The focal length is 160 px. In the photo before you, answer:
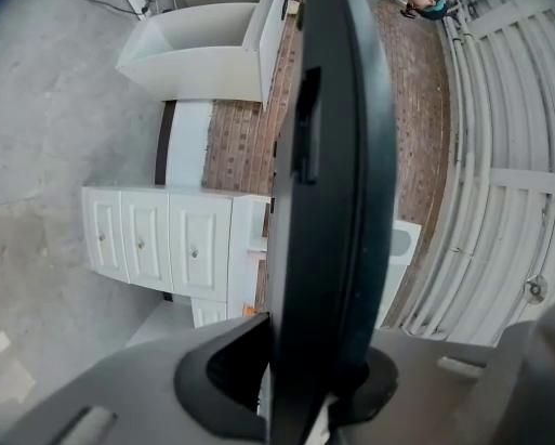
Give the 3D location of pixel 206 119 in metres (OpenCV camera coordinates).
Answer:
(-0.510, -0.735, 1.023)

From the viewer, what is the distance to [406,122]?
1.075 metres

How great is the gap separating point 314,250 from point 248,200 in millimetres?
728

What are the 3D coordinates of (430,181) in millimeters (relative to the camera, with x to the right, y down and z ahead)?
(1449, -426, 1183)

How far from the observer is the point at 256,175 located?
1130 millimetres

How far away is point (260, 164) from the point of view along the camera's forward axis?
3.664 ft

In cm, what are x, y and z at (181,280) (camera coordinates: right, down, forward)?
(-36.6, 21.5, 54.4)

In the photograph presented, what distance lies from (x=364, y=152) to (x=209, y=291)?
64.5 centimetres

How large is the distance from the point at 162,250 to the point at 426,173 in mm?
2008

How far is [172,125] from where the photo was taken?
97.7cm

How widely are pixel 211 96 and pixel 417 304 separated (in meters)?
2.619

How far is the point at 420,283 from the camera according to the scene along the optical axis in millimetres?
1356

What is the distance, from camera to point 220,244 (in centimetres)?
52.3

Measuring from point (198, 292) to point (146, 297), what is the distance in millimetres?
878

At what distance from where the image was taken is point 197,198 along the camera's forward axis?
1.626ft

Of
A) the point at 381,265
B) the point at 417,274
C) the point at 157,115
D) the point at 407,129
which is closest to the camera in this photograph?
the point at 381,265

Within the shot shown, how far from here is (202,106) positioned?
0.988 metres

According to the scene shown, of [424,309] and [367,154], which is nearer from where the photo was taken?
[367,154]

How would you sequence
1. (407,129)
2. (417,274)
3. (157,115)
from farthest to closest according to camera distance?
(417,274), (407,129), (157,115)

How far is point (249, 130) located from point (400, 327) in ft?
8.887

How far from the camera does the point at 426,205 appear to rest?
48.35 inches

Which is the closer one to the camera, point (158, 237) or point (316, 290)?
point (316, 290)

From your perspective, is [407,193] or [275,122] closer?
[275,122]
